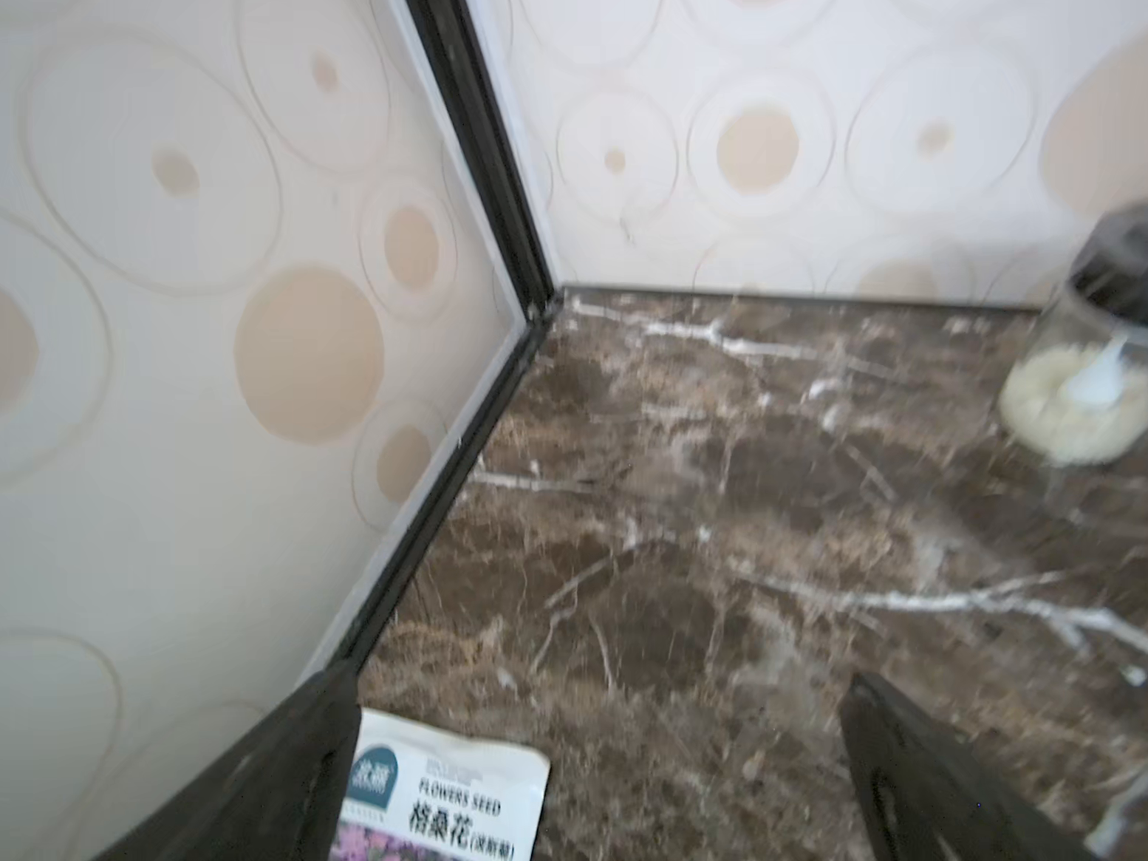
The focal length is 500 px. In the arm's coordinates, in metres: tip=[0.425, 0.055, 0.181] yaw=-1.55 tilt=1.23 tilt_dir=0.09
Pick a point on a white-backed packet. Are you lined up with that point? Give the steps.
White-backed packet: at (445, 794)
Where the gripper would land if it went straight down: (669, 818)
Error right in the image ≈ -0.101 m
Error up in the image ≈ 0.010 m
Image right, in the arm's axes = (cos(yaw), sin(yaw)) = (cos(-1.55), sin(-1.55)) = (0.021, -1.000)
Image up, in the arm's axes = (-sin(yaw), cos(yaw)) = (1.000, 0.021)
Move = error right × image right + error up × image up = -0.101 × (0.021, -1.000) + 0.010 × (1.000, 0.021) = (0.008, 0.101) m
Target = tip + move = (0.425, 0.055) + (0.008, 0.101) = (0.433, 0.156) m
Distance to move = √(0.008² + 0.101²) = 0.101 m
Lined up (within 0.02 m)? 0.101 ≥ 0.02, so no
